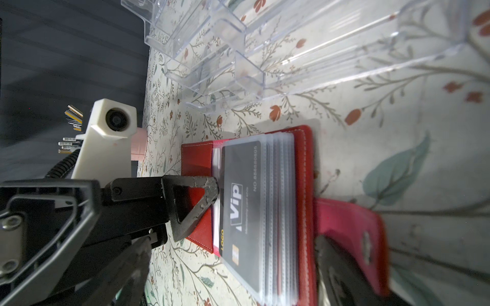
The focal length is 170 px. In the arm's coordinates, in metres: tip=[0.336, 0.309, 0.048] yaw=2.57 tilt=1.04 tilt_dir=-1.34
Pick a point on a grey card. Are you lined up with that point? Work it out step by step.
Grey card: at (242, 226)
Where the gripper would land if lowered straight down: (251, 244)
Gap right in the image ≈ -0.008 m
Gap up in the image ≈ 0.008 m
Image right, in the arm's axes = (cos(yaw), sin(yaw)) = (cos(2.57), sin(2.57)) = (-0.841, 0.541)
Image up, in the arm's axes = (-sin(yaw), cos(yaw)) = (-0.541, -0.841)
Move = gap right × image right + gap up × image up = -0.008 × (-0.841, 0.541) + 0.008 × (-0.541, -0.841) = (0.002, -0.011) m
Goal = tip + move = (0.336, 0.309) + (0.002, -0.011) = (0.338, 0.298) m
Length of the move = √(0.002² + (-0.011)²) = 0.011 m
Lined up (within 0.02 m)? 0.011 < 0.02, so yes
